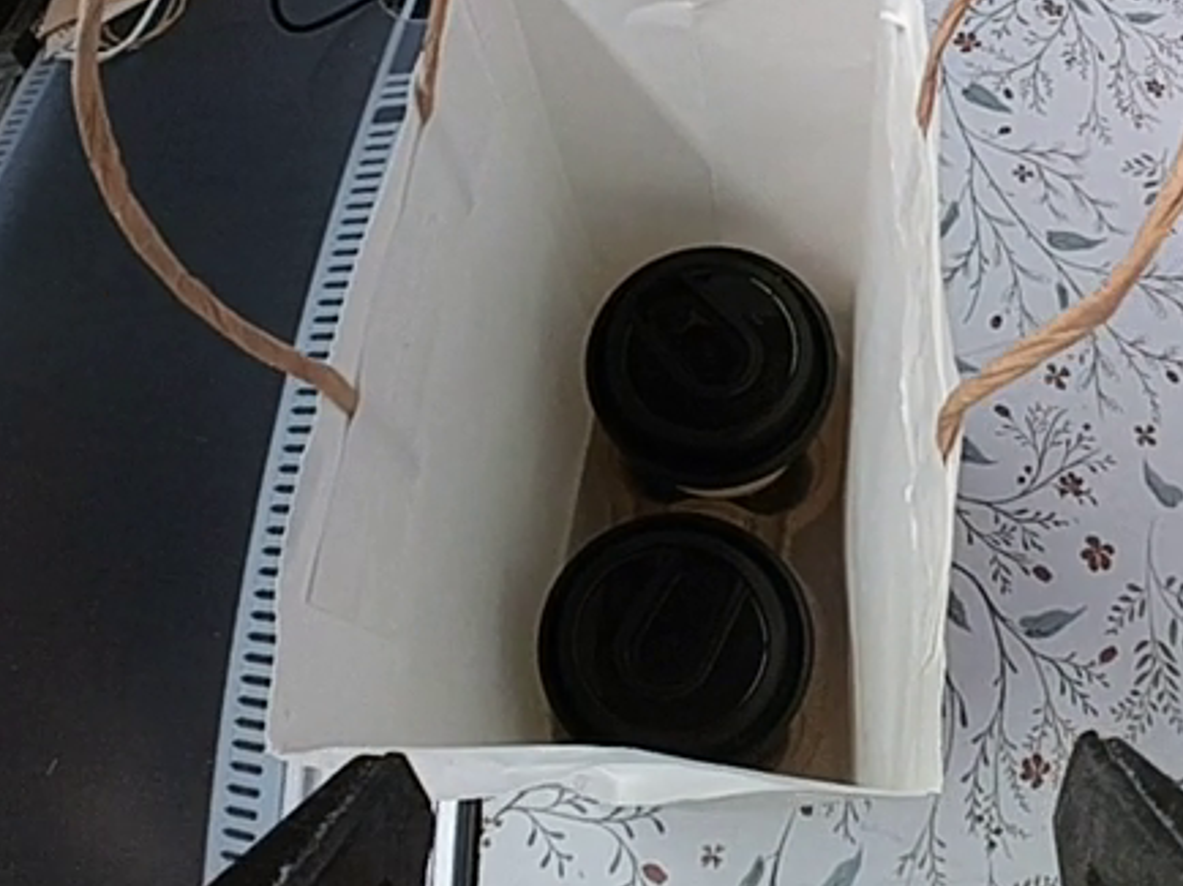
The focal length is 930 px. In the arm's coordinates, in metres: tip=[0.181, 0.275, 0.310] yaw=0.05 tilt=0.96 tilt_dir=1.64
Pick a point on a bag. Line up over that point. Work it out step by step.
Bag: at (650, 83)
Going straight down, the gripper lands at: (756, 807)
Offset right in the picture ≈ -0.026 m
Offset up in the picture ≈ 0.206 m
Picture right, in the arm's axes = (cos(yaw), sin(yaw)) = (cos(0.05), sin(0.05)) = (0.999, 0.050)
Picture up, in the arm's axes = (-sin(yaw), cos(yaw)) = (-0.050, 0.999)
Move = offset right × picture right + offset up × picture up = -0.026 × (0.999, 0.050) + 0.206 × (-0.050, 0.999) = (-0.036, 0.204) m
New position = tip + move = (0.181, 0.275) + (-0.036, 0.204) = (0.145, 0.479) m
Length of the move = √((-0.036)² + 0.204²) = 0.207 m
Already lined up (within 0.02 m)? 0.207 ≥ 0.02, so no
